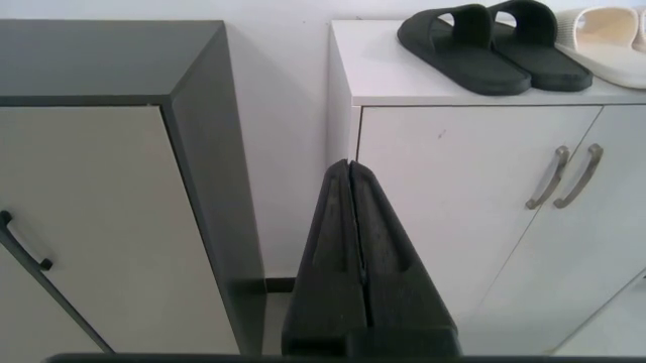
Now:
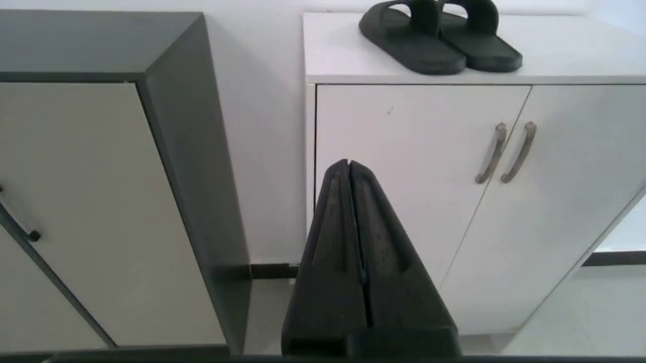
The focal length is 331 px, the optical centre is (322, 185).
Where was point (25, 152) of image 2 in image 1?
[36, 181]
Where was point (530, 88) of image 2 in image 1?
[600, 108]
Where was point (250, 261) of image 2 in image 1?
[265, 275]
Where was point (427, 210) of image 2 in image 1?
[469, 236]
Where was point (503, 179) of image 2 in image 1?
[556, 205]
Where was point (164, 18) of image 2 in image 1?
[183, 28]
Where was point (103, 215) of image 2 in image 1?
[119, 243]
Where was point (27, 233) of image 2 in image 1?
[38, 262]
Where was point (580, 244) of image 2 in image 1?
[630, 268]
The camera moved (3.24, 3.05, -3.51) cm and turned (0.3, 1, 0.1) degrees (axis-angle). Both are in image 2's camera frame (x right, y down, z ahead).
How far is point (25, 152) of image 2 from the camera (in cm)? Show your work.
Same point in image 1: (36, 181)
Lens distortion: small
Corrected for the turn = (36, 181) rotated by (-0.3, -1, -0.1) degrees = (26, 183)
Disparity in y = 183 - 152 = 31 px
Pixels from centre = 183 - 185 = -2 px
Depth = (focal length * move down - pixels from centre * move ahead) / disparity = (331 * 3.05 - (-2) * (-3.51)) / 31 = (1009.55 - 7.02) / 31 = 1002.53 / 31 = 32.3 cm
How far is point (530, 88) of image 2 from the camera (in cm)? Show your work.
Same point in image 1: (600, 108)
Lens distortion: small
Corrected for the turn = (600, 108) rotated by (-0.3, -1, -0.1) degrees = (590, 110)
Disparity in x = 590 - 530 = 60 px
Pixels from centre = 590 - 322 = 268 px
Depth = (focal length * move right - pixels from centre * move ahead) / disparity = (331 * 3.24 - 268 * (-3.51)) / 60 = (1072.44 - (-940.68)) / 60 = 2013.12 / 60 = 33.6 cm
